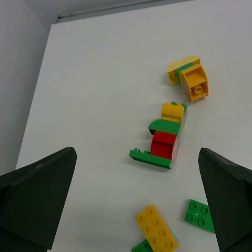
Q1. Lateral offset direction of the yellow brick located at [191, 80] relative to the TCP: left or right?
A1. That's right.

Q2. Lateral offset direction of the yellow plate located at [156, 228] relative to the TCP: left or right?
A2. That's right.

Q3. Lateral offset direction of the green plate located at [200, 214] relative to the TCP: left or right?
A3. That's right.

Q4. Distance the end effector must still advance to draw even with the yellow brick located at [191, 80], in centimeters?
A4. That'd be 18.7 cm.

